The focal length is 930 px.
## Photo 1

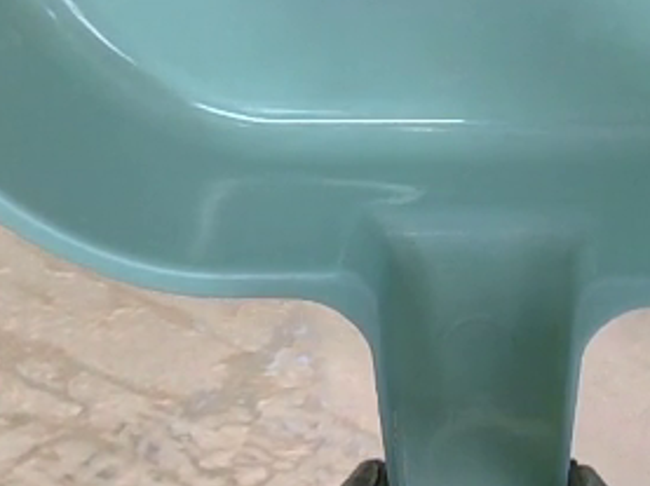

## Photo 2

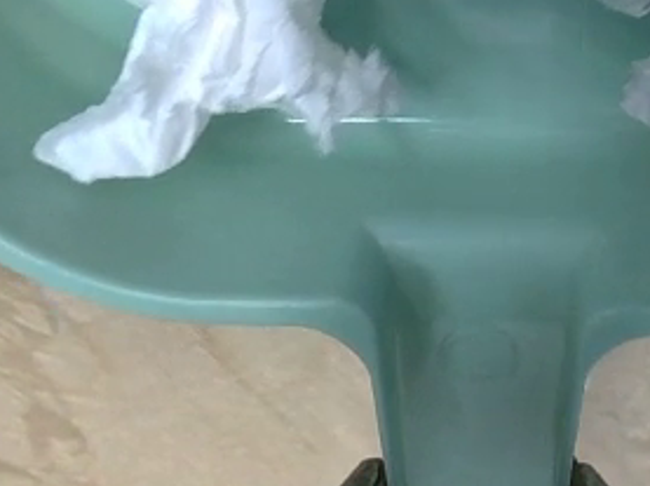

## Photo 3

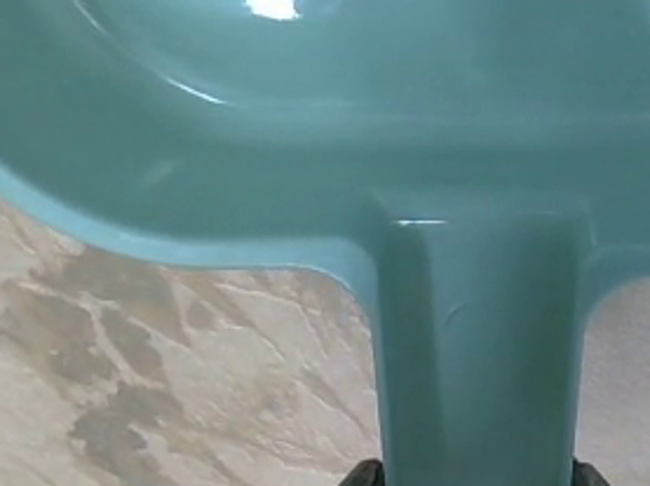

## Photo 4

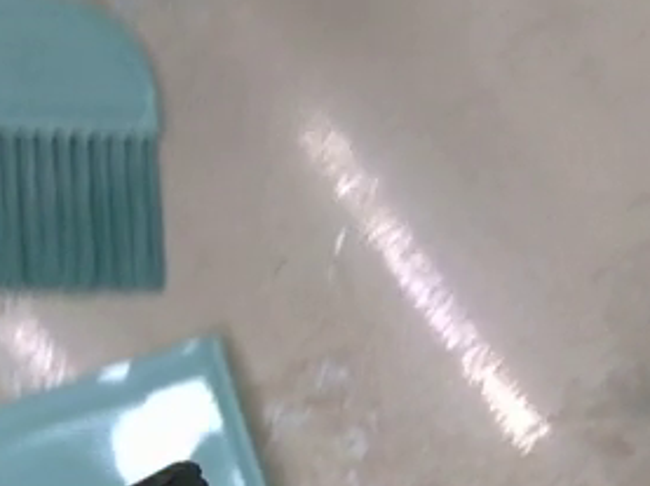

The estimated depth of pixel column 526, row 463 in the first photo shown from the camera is 117 millimeters.
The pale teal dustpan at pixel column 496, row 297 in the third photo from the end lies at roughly 114 millimeters from the camera.
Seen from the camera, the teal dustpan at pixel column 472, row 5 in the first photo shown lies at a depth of 131 millimeters.
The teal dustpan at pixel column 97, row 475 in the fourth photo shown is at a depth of 404 millimeters.
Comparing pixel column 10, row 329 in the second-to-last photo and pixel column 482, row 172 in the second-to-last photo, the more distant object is pixel column 10, row 329 in the second-to-last photo.
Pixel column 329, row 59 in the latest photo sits 406 millimeters from the camera.
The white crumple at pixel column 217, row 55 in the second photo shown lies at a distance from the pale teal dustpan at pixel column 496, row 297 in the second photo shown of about 43 millimeters.
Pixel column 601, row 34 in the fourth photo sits 409 millimeters from the camera.
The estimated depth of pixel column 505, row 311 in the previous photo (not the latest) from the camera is 115 millimeters.
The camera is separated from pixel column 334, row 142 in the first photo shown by 132 millimeters.
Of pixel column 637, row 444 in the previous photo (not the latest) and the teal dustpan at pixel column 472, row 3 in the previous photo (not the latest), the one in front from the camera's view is the teal dustpan at pixel column 472, row 3 in the previous photo (not the latest).
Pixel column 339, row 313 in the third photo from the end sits 110 millimeters from the camera.
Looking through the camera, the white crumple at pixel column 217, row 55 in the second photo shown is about 106 millimeters away.
